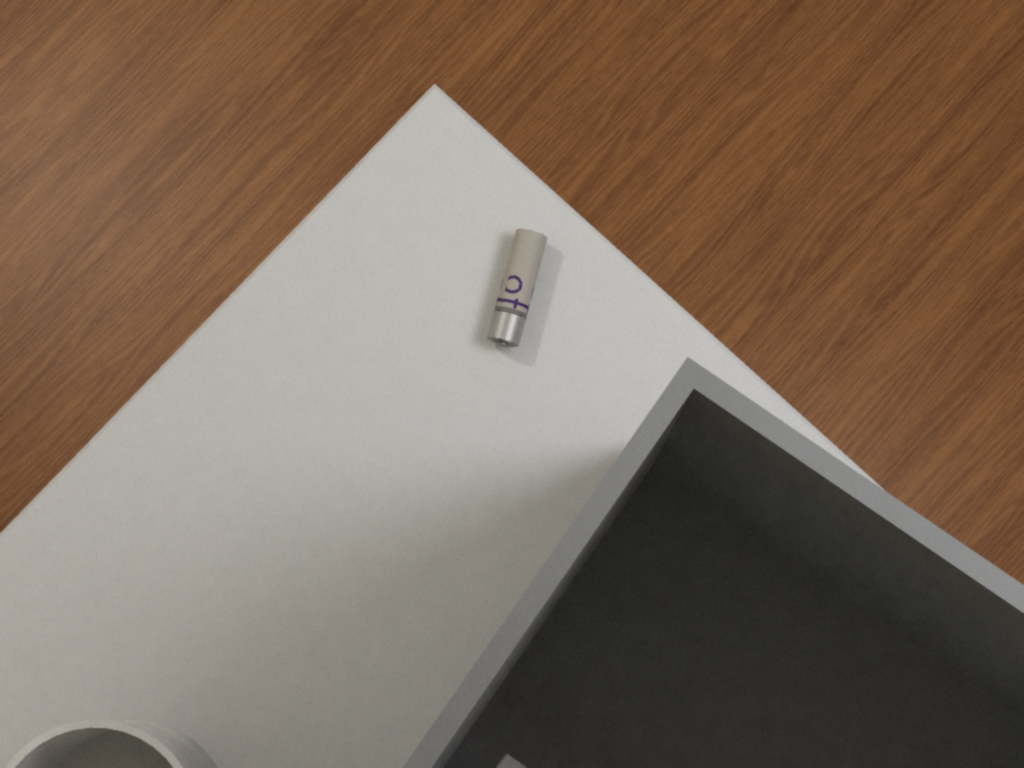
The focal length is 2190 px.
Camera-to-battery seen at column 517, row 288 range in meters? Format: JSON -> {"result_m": 0.95}
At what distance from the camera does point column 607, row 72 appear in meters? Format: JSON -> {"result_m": 1.63}
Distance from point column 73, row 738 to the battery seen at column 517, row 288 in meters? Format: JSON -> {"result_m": 0.26}
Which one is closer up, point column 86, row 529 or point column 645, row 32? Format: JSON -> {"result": "point column 86, row 529"}
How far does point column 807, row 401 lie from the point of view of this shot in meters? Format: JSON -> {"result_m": 1.59}
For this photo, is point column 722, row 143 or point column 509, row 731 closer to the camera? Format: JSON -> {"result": "point column 509, row 731"}
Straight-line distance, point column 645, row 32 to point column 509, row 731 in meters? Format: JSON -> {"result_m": 0.82}
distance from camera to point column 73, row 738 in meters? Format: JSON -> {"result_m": 0.89}
